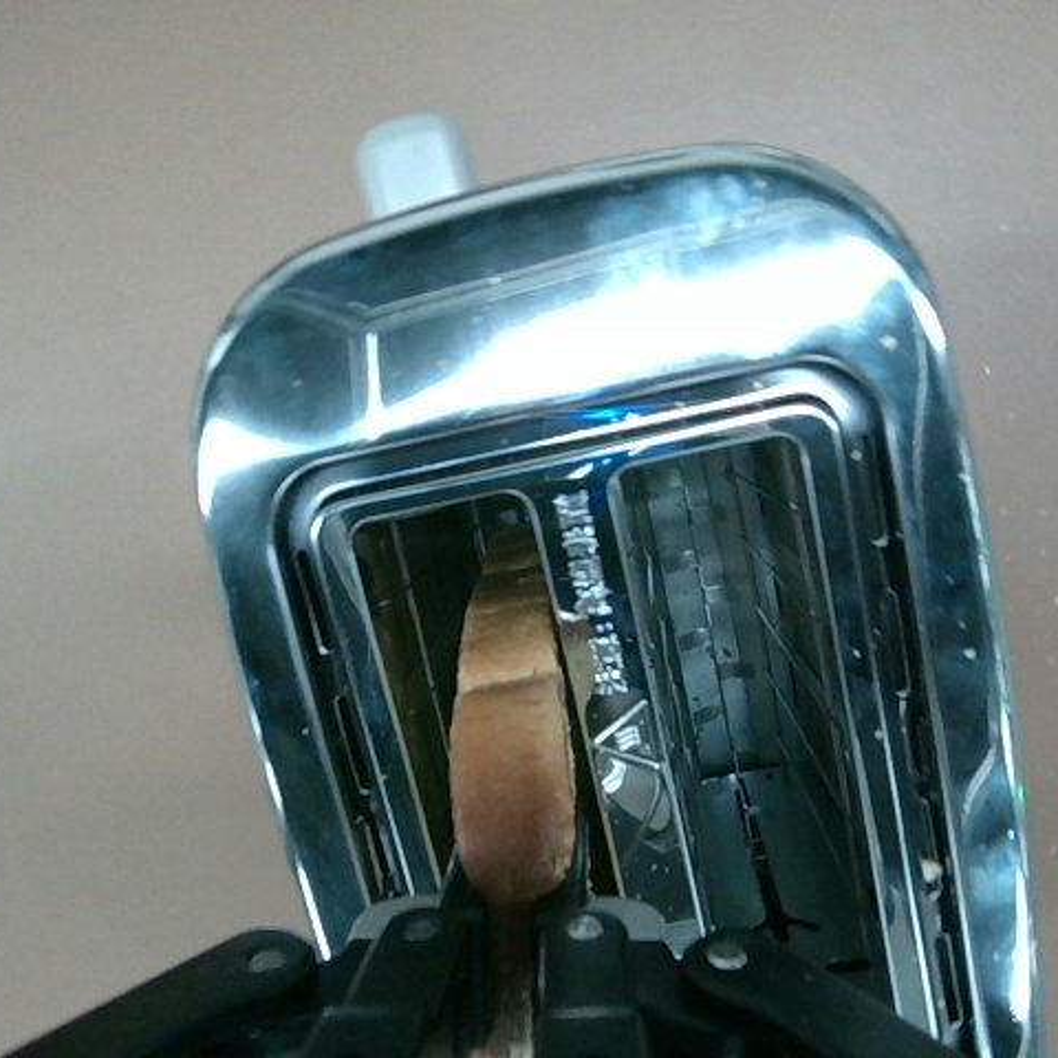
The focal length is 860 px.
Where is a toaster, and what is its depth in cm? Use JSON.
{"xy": [664, 364], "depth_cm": 15.5}
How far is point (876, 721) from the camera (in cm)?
16.7
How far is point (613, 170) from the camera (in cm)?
15.6
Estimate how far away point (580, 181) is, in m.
0.156
